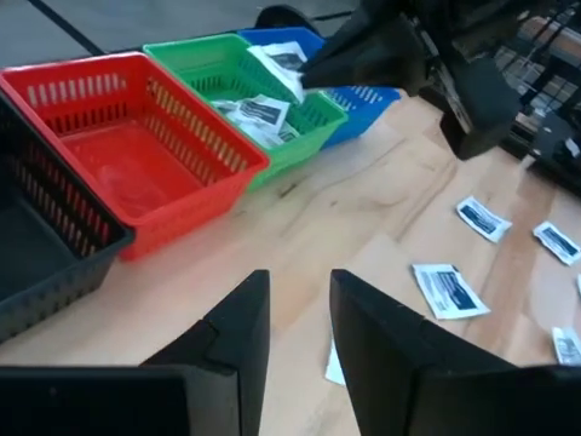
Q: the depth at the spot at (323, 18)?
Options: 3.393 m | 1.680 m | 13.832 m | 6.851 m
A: 3.393 m
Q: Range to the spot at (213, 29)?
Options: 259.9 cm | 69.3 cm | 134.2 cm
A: 259.9 cm
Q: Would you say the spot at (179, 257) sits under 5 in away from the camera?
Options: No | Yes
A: No
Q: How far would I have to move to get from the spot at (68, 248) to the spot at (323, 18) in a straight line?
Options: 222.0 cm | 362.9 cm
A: 362.9 cm
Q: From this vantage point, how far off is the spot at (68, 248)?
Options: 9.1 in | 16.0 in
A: 9.1 in
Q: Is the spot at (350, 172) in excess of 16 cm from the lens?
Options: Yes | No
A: Yes
